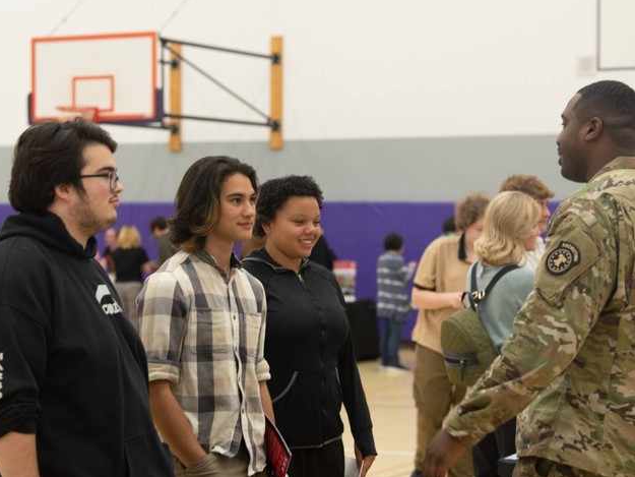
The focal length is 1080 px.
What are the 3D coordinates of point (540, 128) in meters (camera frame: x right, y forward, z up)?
(2.94, 14.19, 1.45)

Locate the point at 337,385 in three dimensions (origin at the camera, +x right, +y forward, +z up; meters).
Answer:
(0.07, 3.83, -0.52)

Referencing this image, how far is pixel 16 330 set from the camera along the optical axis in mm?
2311

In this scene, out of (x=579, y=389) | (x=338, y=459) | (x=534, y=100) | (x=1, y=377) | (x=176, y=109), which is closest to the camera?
(x=1, y=377)

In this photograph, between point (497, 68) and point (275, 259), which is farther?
point (497, 68)

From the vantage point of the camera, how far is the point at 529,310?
266cm

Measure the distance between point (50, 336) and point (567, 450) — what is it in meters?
1.29

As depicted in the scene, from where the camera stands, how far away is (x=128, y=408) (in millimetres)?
2531

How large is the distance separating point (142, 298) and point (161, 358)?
0.64ft

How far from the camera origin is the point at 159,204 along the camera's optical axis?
1671 centimetres

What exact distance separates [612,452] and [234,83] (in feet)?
46.4

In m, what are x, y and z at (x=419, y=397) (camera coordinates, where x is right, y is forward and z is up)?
(0.57, 6.05, -0.89)

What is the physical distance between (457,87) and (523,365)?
40.7 ft

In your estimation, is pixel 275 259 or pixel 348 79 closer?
pixel 275 259

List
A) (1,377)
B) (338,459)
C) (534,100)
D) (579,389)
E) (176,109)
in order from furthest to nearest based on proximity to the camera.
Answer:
(176,109) → (534,100) → (338,459) → (579,389) → (1,377)

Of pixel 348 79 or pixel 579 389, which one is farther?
pixel 348 79

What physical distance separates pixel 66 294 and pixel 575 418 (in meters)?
1.28

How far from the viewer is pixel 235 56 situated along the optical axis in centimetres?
1628

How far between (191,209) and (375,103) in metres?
12.2

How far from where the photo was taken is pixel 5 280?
7.68 ft

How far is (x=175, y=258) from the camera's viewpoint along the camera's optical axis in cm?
334

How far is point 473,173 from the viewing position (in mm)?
14729

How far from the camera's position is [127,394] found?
2.54 metres
